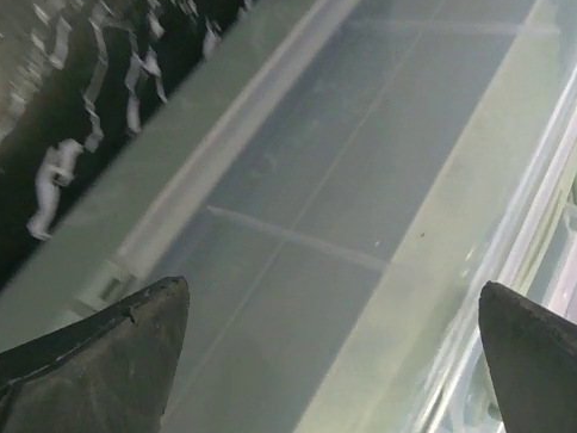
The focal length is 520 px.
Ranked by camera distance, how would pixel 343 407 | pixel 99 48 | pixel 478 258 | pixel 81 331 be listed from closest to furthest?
1. pixel 81 331
2. pixel 343 407
3. pixel 478 258
4. pixel 99 48

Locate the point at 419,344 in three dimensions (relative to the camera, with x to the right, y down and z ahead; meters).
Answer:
(0.036, 0.035, 0.138)

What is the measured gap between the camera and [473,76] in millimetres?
165

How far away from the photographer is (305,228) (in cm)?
16.0

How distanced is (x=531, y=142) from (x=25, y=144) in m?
0.228

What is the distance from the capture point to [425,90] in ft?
0.563

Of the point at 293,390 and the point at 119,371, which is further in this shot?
the point at 293,390

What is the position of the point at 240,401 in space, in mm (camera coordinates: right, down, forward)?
(-12, 48, 134)

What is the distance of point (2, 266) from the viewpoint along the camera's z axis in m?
0.264

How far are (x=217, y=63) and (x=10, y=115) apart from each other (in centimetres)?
11.0

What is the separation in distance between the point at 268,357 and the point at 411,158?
73mm

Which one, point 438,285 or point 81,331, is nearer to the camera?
point 81,331

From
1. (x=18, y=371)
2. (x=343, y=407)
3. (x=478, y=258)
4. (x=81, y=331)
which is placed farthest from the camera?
(x=478, y=258)

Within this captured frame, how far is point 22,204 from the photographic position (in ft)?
0.868

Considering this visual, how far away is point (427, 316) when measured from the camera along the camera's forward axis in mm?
140

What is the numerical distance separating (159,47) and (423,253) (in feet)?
0.714

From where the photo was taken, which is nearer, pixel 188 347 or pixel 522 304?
pixel 522 304

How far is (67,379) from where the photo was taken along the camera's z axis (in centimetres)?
8.7

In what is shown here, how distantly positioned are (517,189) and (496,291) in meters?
0.049

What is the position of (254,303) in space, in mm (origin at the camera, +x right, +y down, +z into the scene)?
(-9, 25, 151)

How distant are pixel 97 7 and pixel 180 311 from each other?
193 mm

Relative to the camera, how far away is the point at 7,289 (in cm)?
26.4

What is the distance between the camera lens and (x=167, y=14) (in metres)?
0.299
